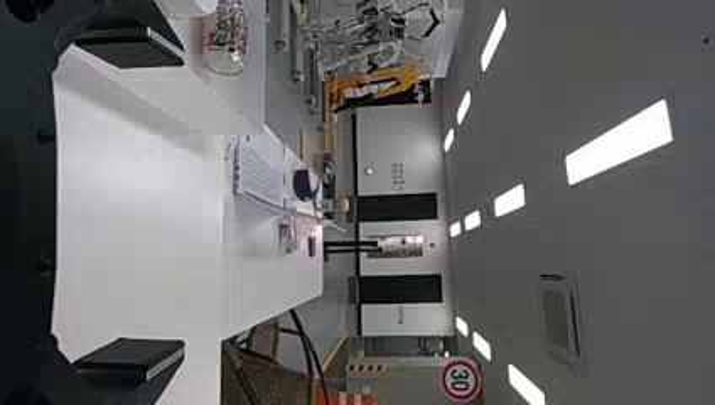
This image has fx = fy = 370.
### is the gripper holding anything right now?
no, there's nothing between its two dark fingers.

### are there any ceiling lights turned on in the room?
yes, several are on

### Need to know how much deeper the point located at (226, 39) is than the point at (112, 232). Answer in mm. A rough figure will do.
152

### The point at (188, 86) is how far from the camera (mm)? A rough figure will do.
381

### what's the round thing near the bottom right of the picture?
it's a speed limit style sign with a red ring and the number 30.

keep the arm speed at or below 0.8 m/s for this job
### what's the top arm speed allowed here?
0.8 m/s

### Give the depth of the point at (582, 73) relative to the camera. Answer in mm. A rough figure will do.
3079

